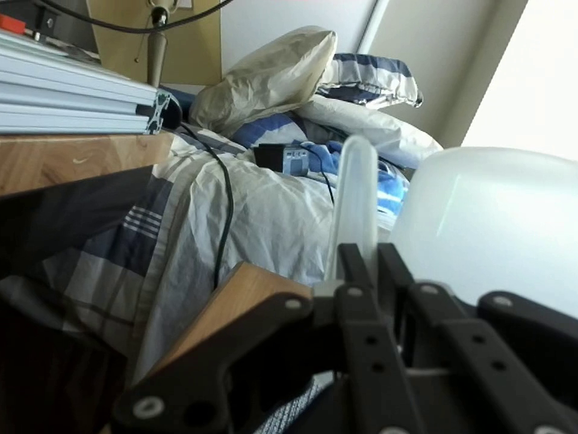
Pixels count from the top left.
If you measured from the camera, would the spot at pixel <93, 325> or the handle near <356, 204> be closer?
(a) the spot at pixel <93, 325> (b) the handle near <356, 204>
b
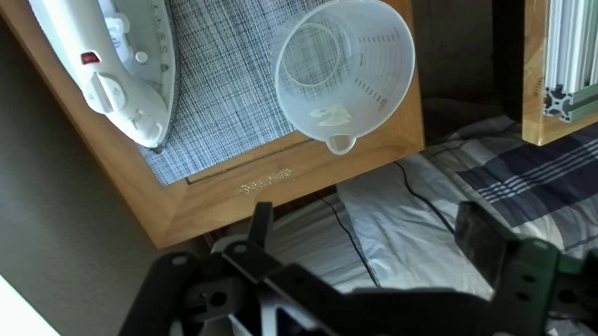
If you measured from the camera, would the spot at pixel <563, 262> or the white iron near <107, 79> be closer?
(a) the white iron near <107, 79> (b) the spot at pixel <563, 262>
b
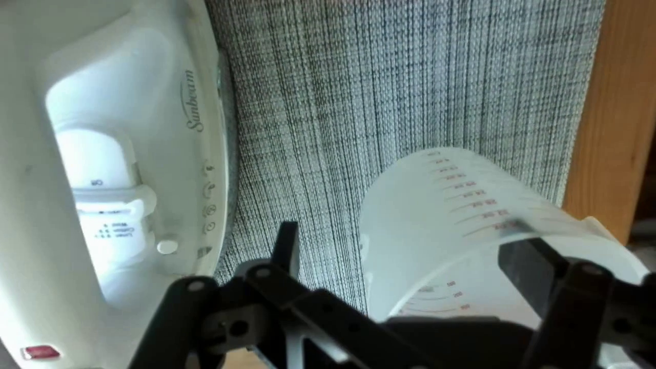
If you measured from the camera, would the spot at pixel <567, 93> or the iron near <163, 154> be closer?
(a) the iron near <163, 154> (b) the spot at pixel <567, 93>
a
